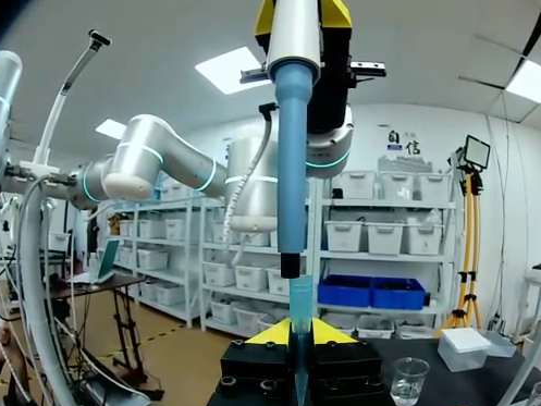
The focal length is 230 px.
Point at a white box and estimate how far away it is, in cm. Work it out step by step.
Location: (383, 233)
Edges: (384, 223), (384, 254)
Size in pixels = 254 - 223 = 31 px
True size ≈ 22.9 cm
Depth = focal length * true size / size in pixels = 230 * 22.9 / 31 = 169.9 cm
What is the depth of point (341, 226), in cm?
173.1
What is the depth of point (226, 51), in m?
1.45
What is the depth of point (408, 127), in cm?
213.3
